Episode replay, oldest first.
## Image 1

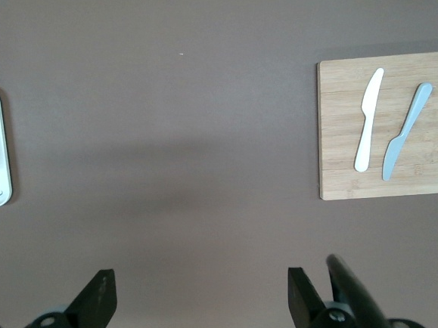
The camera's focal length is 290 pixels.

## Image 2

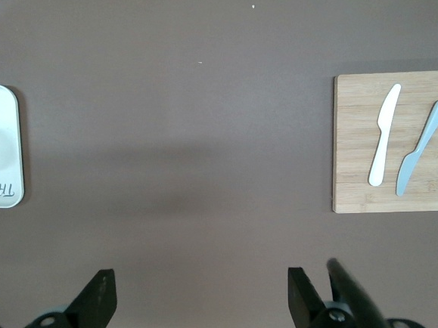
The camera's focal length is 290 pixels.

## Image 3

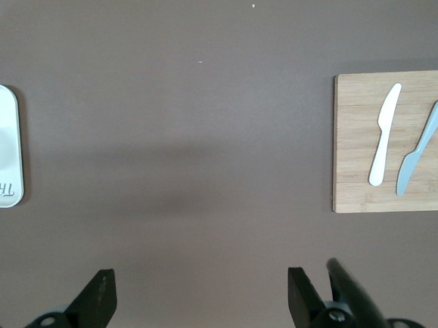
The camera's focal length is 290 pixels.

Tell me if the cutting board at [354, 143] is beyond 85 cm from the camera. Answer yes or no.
no
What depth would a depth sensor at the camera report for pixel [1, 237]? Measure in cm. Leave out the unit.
55.0
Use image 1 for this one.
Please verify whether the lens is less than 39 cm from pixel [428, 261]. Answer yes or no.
no
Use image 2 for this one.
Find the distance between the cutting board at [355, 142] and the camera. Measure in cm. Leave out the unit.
50.3
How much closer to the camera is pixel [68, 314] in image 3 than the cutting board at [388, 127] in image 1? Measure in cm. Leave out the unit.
38.6
